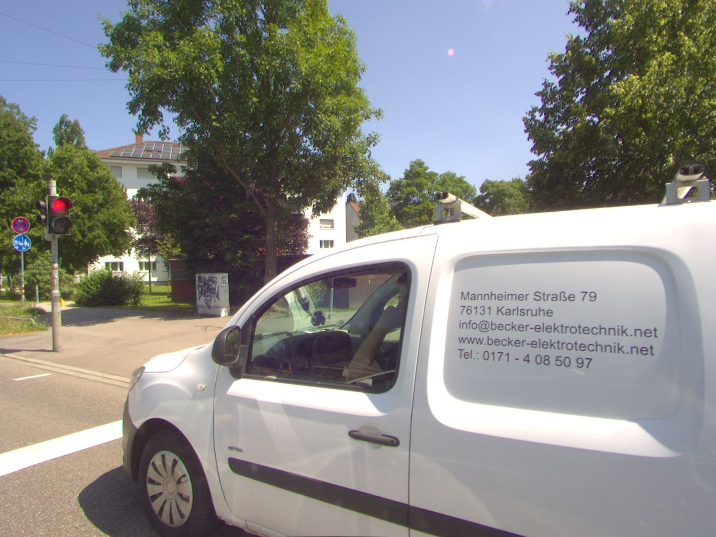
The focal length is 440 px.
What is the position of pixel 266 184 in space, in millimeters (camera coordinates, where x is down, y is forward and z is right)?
(-2952, 15905, -3367)

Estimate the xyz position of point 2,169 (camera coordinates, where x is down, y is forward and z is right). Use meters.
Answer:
(-7.20, 31.77, -26.84)

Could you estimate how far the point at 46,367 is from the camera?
23.8 feet

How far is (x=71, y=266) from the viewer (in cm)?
2797

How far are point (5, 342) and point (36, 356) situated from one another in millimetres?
2386

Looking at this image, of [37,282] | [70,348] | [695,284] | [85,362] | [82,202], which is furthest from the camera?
[82,202]

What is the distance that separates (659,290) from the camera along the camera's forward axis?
4.86 feet

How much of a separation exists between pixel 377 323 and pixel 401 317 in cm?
159

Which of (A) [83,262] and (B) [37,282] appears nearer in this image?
(B) [37,282]

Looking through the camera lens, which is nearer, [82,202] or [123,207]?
[82,202]

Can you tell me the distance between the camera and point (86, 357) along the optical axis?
7.85 meters

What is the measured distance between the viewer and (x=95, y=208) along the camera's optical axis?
1124 inches

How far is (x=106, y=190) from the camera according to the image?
96.3 feet

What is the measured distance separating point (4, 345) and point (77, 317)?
17.0 ft

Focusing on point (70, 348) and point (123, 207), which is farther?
point (123, 207)

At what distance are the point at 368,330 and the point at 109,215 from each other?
30329mm

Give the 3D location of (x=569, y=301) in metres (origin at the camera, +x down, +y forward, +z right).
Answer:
(0.11, 1.55, 0.72)

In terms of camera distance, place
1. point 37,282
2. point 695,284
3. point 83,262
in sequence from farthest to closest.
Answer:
point 83,262
point 37,282
point 695,284

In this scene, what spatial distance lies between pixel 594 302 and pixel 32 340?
464 inches

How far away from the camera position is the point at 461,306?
5.55 feet

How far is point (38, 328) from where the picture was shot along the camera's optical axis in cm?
1105

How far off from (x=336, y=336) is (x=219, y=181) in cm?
1485

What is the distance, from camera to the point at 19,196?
30142 mm
